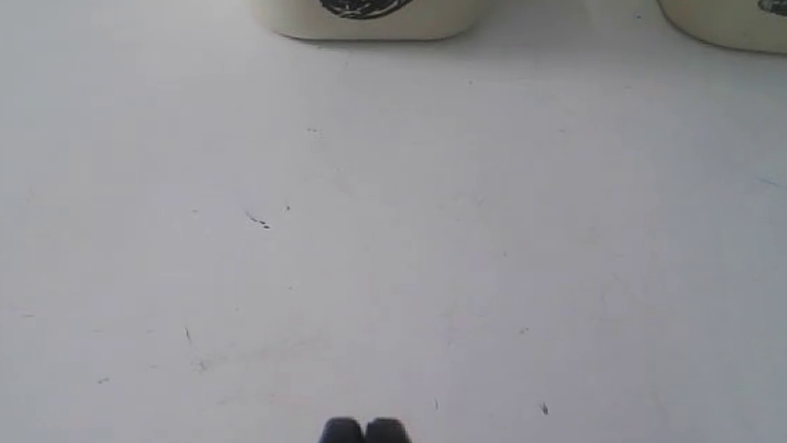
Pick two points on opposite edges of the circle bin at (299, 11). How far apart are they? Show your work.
Actual size ~ 13.9 cm
Edge pixels: (255, 12), (479, 12)
Apparent size = 479 - 255 = 224 px
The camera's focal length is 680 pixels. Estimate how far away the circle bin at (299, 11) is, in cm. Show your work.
Depth = focal length * actual size / apparent size = 680 * 13.9 / 224 = 42.2 cm
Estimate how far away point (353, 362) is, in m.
0.26
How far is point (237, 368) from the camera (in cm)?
25.5
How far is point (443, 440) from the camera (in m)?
0.24
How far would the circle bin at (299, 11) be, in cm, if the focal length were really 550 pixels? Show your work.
Depth = focal length * actual size / apparent size = 550 * 13.9 / 224 = 34.1 cm
